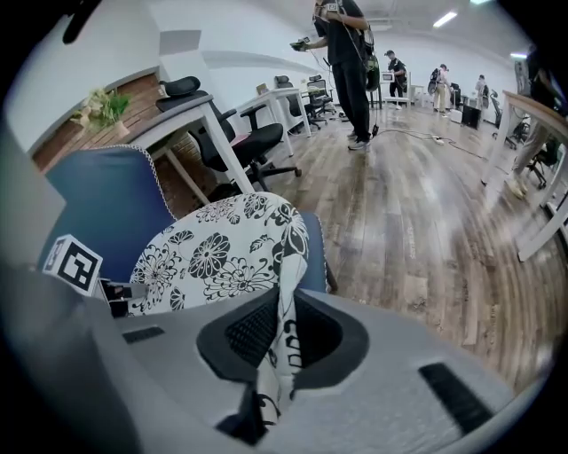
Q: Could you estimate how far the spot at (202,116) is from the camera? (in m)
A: 0.427 m
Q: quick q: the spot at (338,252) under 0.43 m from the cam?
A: no
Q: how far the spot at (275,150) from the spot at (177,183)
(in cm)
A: 140.8 cm
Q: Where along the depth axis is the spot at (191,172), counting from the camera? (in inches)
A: 41.6 in
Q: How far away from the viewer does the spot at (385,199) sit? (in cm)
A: 69.7 cm
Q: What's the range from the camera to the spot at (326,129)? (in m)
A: 1.951 m
